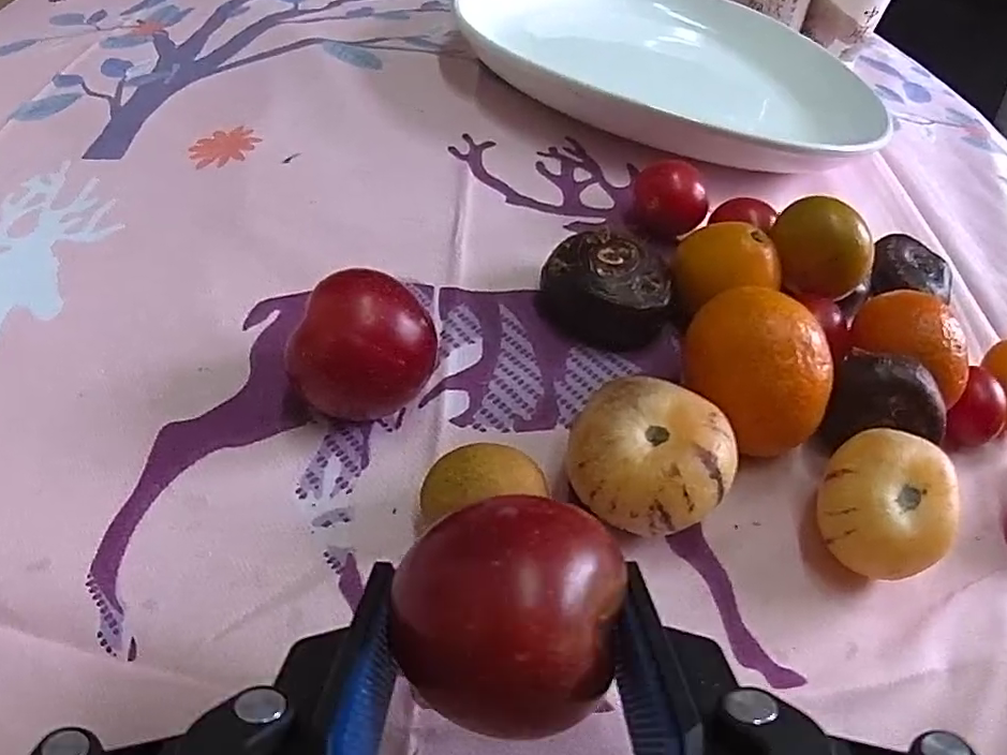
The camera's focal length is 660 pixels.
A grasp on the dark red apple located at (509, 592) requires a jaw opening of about 3.4cm.
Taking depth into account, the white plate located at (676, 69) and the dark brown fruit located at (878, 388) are 27.4cm apart.
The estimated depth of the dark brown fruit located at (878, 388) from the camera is 16.6cm.
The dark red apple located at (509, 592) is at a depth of 9.2cm.
